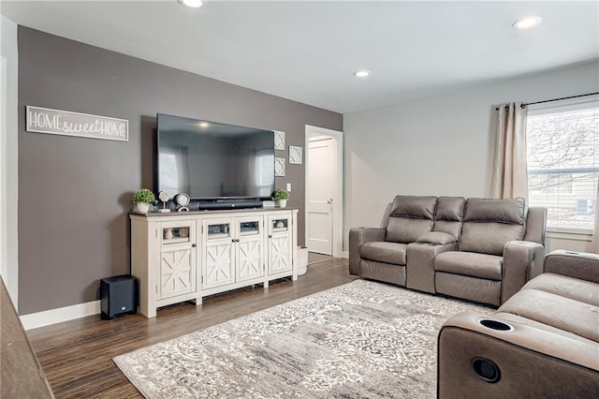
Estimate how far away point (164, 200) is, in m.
3.335
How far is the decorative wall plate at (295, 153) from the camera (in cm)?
498.0
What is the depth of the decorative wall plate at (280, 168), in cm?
475.0
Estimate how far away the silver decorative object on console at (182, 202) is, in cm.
348.2
